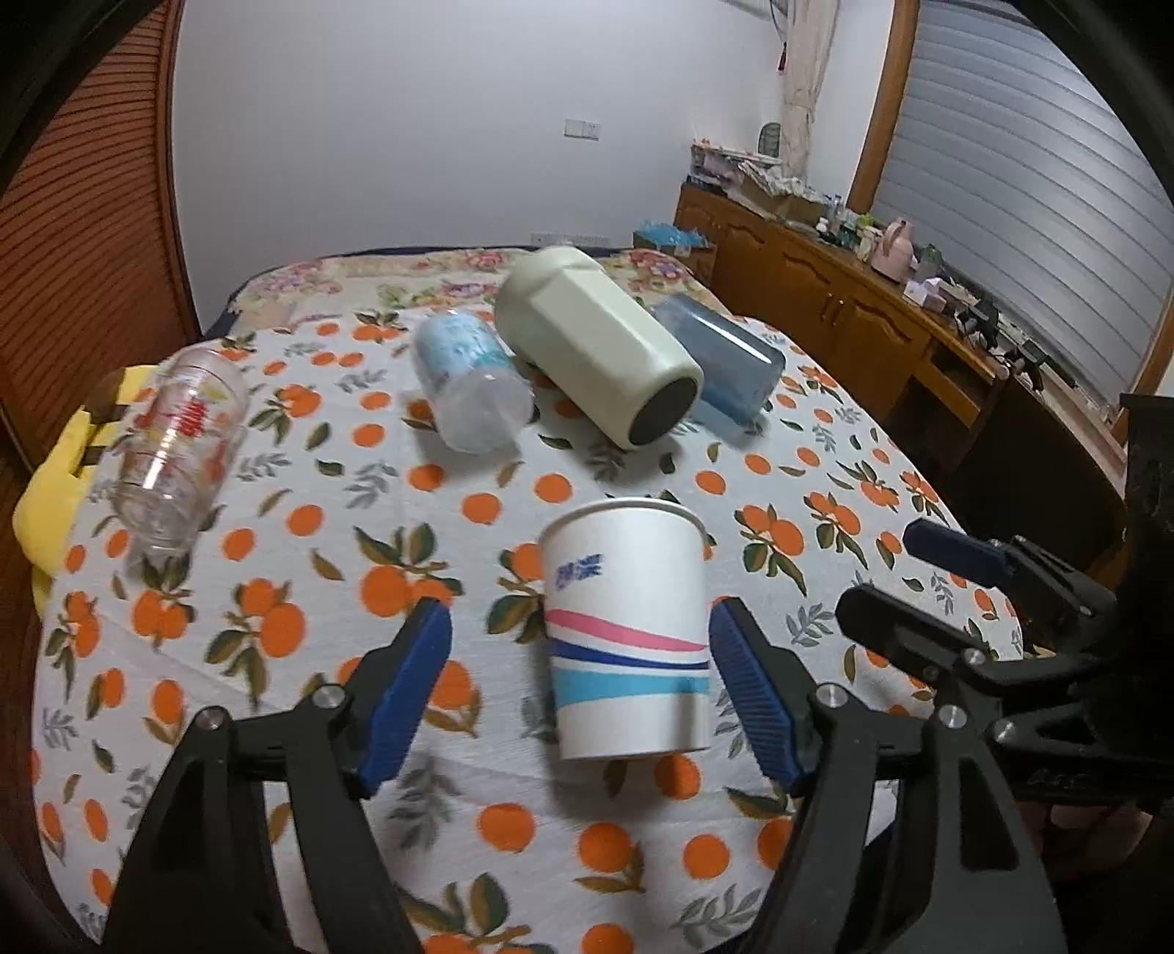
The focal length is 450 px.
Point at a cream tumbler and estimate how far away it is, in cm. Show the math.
Position in the image: (560, 312)
Opposite edges: (557, 385), (637, 303)
Size in the image = √((637 - 557)² + (385 - 303)²) = 115 px
Physical size ≈ 7.1 cm
Depth = focal length × physical size / size in the image = 450 × 7.1 / 115 = 27.8 cm
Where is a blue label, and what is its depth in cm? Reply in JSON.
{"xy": [454, 343], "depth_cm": 23.7}
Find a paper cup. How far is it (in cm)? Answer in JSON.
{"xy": [625, 561], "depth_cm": 14.5}
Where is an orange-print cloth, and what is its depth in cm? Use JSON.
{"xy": [344, 514], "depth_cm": 20.9}
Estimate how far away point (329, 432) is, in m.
0.246
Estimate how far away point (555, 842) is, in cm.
12.7
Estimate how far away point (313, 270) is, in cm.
98.4
